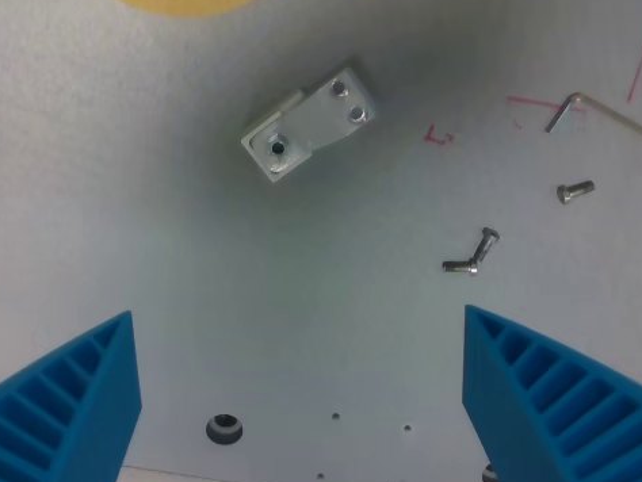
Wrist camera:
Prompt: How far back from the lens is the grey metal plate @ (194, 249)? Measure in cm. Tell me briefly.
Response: I'd say 32.0cm.

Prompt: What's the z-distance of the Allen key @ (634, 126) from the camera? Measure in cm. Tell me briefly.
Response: It's 30.2cm away.

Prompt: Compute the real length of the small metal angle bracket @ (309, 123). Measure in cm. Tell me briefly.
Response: Best guess, 4.7cm.

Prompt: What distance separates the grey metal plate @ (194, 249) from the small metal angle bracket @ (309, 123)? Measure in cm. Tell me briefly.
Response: I'd say 7.0cm.

